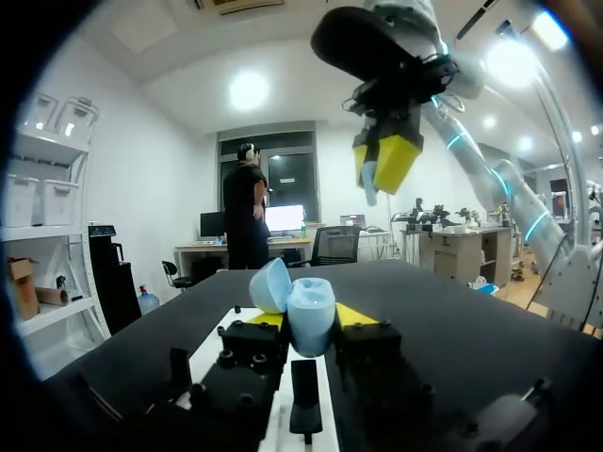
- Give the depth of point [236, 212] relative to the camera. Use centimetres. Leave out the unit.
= 132.8
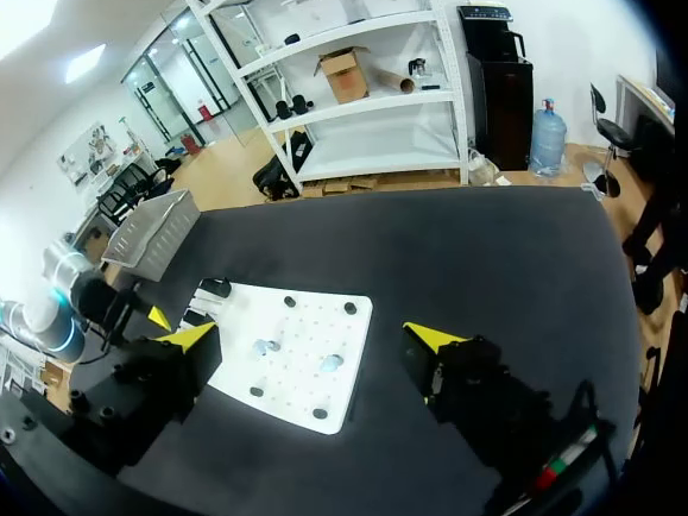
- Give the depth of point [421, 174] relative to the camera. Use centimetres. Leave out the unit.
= 150.4
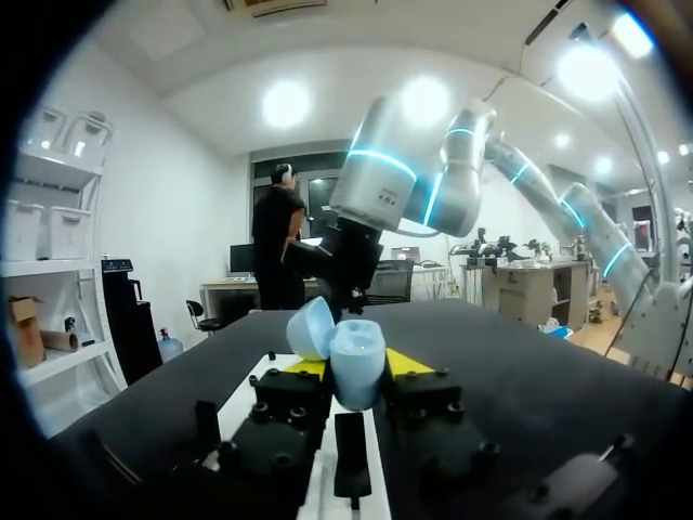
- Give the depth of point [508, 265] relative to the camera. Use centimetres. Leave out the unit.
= 158.3
